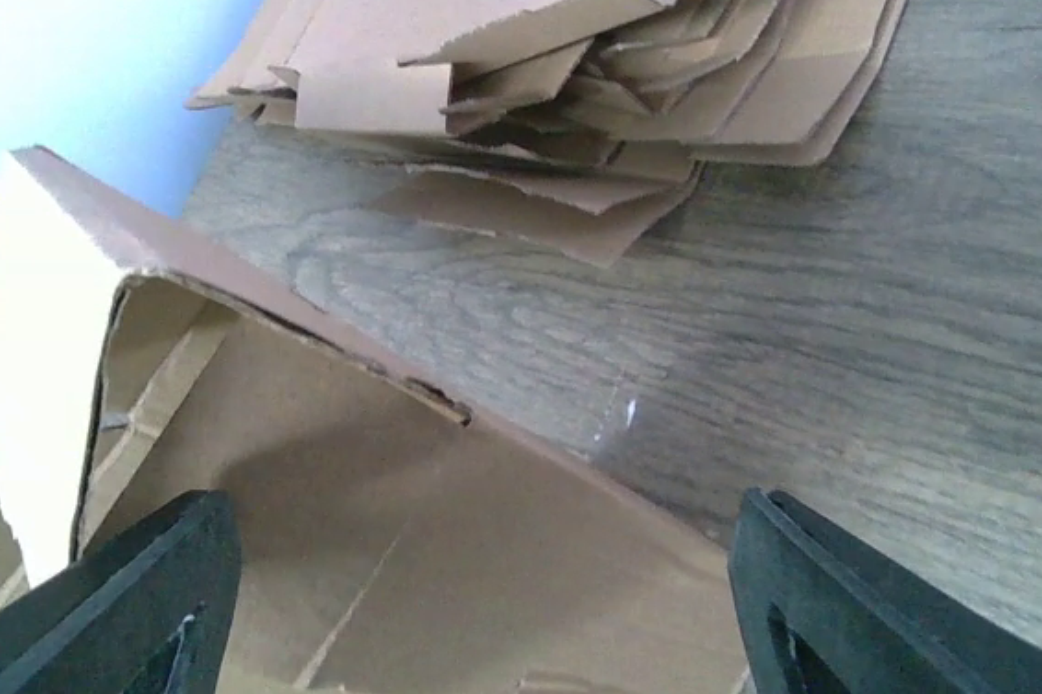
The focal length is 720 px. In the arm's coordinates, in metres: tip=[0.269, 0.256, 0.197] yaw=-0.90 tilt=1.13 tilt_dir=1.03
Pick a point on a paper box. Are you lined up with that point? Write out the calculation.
Paper box: pixel (437, 558)
Going straight down, the gripper lands at: (846, 646)
Gap right in the image ≈ -0.025 m
Gap up in the image ≈ 0.003 m
Image right, in the arm's axes = (cos(yaw), sin(yaw)) = (cos(-0.90), sin(-0.90)) = (0.622, -0.783)
Image up, in the arm's axes = (-sin(yaw), cos(yaw)) = (0.783, 0.622)
Move = gap right × image right + gap up × image up = -0.025 × (0.622, -0.783) + 0.003 × (0.783, 0.622) = (-0.013, 0.021) m
Goal = tip + move = (0.269, 0.256) + (-0.013, 0.021) = (0.256, 0.277) m
Distance to move = √((-0.013)² + 0.021²) = 0.025 m
Lined up (within 0.02 m)? 0.025 ≥ 0.02, so no
